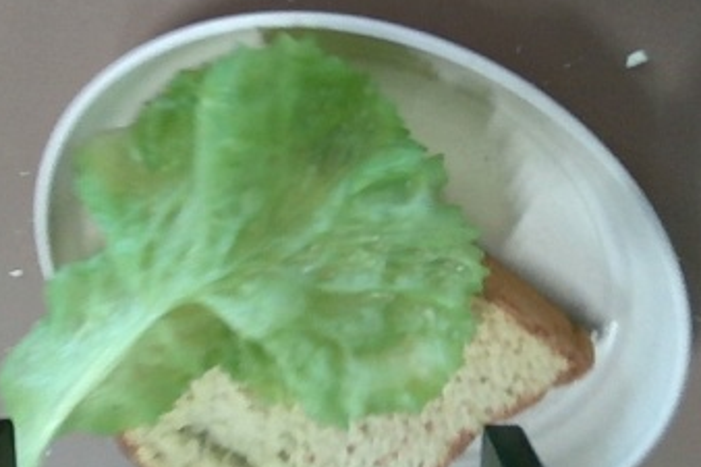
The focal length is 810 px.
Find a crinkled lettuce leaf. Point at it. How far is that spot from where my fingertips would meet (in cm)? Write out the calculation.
Where the fingertips would meet: at (257, 443), depth ≈ 16.4 cm
Crinkled lettuce leaf: at (289, 250), depth ≈ 17.9 cm
Ahead = object depth - fingertip depth = 17.9 - 16.4 = 1.5 cm
Right of the fingertips ≈ 0.6 cm
Down from the fingertips ≈ -3.8 cm
Distance = √(ahead² + right² + down²) = √(1.5² + 0.6² + (-3.8)²) = 4.1 cm
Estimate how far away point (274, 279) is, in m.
0.180
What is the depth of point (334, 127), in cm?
17.8
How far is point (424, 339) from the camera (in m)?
0.197
